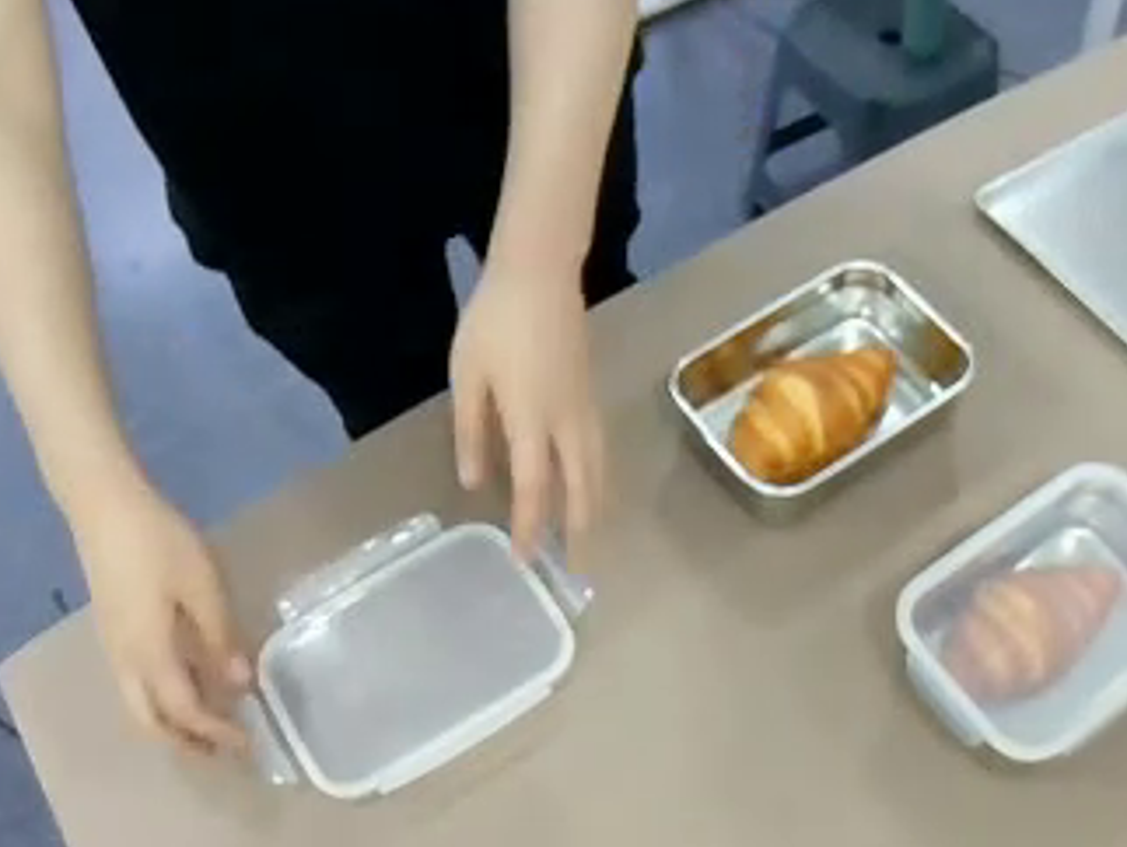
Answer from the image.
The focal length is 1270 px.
How broad is the croissant near <813, 407>? Use m.

0.071

